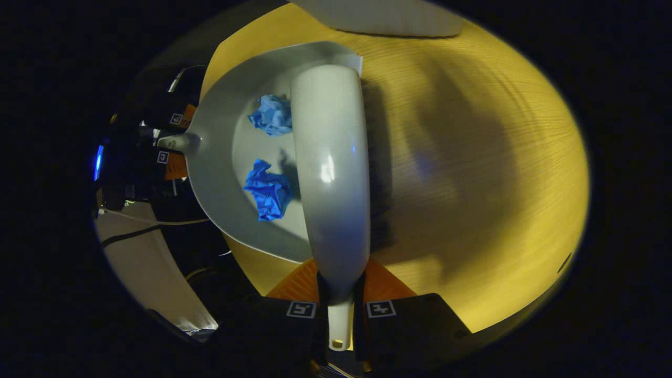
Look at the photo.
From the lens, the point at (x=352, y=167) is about 0.075 meters away.
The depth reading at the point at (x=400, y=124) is 0.095 meters.
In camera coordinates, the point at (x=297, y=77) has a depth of 0.064 meters.
